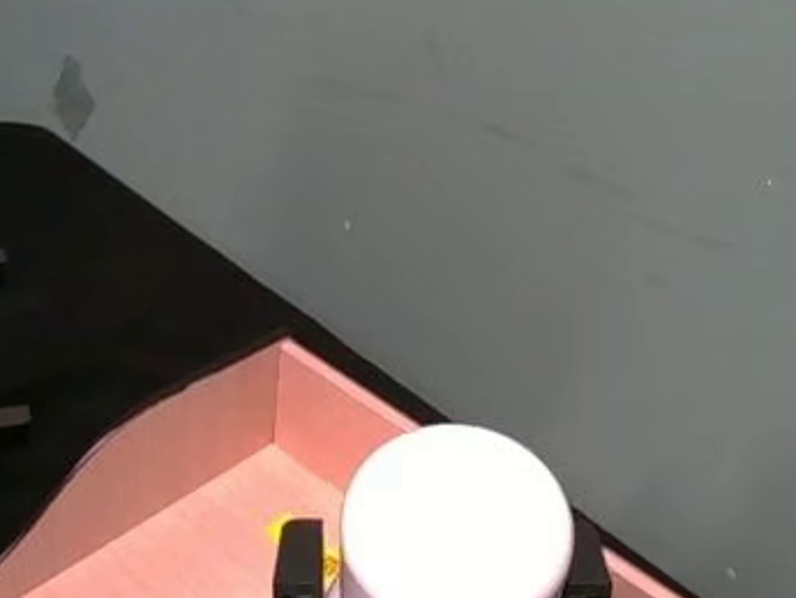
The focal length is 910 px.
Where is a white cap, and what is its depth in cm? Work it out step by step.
Position in the image: (455, 520)
Edges: (344, 561), (568, 561)
Size in pixels = 568 - 344 = 224 px
True size: about 3.2 cm
Depth = focal length * true size / size in pixels = 910 * 3.2 / 224 = 13.0 cm
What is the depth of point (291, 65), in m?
0.57
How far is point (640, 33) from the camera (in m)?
0.40
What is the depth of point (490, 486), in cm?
13.9
